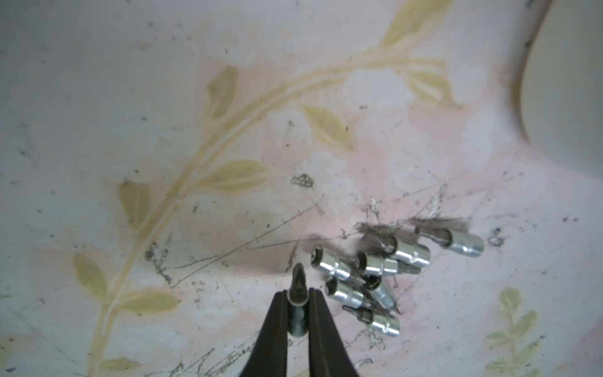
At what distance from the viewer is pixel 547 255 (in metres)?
0.122

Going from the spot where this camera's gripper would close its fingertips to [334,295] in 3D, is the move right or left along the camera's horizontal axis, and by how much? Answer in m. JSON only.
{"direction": "right", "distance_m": 0.018}

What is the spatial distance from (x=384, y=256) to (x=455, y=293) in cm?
6.3

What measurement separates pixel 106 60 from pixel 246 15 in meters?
0.050

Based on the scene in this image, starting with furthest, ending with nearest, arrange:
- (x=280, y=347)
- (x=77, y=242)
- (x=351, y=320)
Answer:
1. (x=351, y=320)
2. (x=77, y=242)
3. (x=280, y=347)

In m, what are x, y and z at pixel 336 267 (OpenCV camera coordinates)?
(0.018, 0.036, 0.099)

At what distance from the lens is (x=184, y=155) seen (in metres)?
0.084

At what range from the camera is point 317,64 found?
78 millimetres

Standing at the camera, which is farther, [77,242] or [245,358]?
[245,358]

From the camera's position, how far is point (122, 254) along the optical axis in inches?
3.80

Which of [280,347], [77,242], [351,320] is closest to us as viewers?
[280,347]

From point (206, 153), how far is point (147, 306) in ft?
0.276

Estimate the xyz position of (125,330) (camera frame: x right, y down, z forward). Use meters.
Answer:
(-0.091, 0.073, 0.112)

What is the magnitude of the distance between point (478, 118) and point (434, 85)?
26 millimetres

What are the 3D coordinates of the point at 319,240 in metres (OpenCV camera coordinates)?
(0.011, 0.026, 0.104)

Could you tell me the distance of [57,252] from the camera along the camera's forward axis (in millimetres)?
93

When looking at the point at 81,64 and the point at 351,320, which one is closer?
the point at 81,64

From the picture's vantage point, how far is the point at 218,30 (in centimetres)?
7.1

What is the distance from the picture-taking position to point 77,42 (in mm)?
69

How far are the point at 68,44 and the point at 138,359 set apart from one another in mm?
146

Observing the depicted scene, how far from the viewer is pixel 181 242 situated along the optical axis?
9.7cm

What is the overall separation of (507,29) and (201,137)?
0.122 m

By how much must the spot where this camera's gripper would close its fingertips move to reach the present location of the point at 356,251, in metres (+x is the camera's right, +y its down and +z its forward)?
(0.030, -0.018, 0.013)

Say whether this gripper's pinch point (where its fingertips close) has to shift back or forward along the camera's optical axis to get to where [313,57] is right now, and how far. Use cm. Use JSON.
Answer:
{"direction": "back", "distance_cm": 1.9}

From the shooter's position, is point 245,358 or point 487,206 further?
point 245,358

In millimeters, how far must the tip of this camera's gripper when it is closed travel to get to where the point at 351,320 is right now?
51

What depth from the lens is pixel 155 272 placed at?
0.333ft
